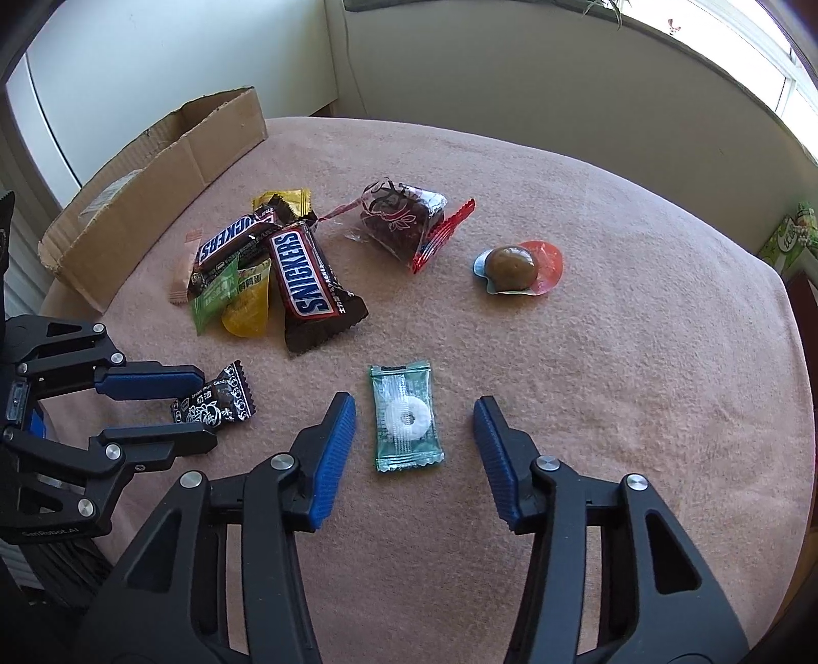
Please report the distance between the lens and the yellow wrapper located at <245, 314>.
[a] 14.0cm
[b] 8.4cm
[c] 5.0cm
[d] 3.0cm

a

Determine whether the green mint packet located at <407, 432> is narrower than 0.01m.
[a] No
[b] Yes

a

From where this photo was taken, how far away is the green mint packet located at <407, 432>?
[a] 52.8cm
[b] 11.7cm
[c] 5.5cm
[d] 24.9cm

b

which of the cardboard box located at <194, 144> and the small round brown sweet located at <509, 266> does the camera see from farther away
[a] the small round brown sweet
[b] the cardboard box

b

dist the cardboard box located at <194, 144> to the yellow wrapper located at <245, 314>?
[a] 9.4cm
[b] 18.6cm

b

